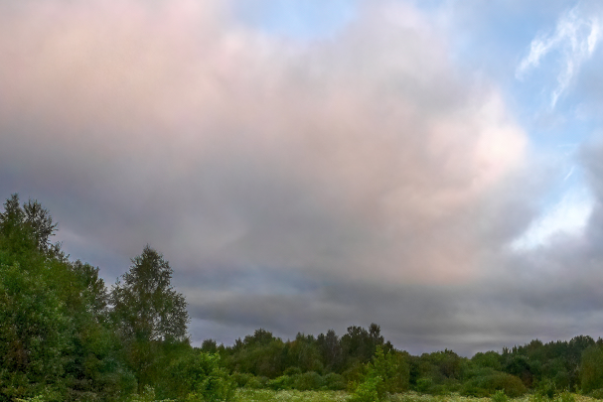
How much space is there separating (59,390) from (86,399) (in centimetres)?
129

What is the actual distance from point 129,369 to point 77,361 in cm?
342

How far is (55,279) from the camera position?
29607 millimetres

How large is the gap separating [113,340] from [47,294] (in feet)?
16.9

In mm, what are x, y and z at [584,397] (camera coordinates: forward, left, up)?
(30896, -14943, -10420)

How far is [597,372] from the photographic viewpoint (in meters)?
55.0

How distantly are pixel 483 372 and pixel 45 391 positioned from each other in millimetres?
48203

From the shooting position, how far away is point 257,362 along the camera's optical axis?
77.8 m

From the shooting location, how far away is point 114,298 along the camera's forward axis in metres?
36.9

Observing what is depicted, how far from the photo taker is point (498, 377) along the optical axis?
52986 millimetres

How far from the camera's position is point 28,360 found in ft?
80.3

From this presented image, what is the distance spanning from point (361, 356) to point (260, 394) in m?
46.6

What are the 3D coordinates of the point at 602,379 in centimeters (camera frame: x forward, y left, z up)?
(5396, -2778, -1658)

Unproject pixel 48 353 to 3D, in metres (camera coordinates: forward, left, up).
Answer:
(24.92, 9.36, -5.94)

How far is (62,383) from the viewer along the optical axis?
2485cm

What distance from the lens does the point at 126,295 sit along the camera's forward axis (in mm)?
36730

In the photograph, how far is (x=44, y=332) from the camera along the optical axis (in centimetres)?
2511
